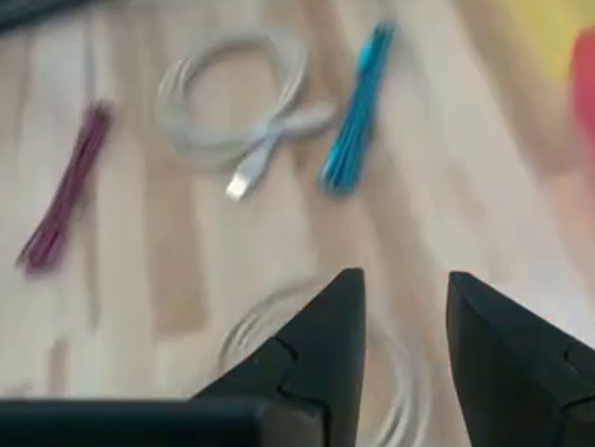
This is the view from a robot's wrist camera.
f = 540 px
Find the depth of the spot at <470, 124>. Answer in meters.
0.423 m.

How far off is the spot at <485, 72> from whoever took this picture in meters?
0.437 m.

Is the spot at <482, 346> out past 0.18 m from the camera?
No.

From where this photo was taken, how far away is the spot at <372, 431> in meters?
0.357 m.

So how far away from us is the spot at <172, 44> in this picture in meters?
0.551 m.

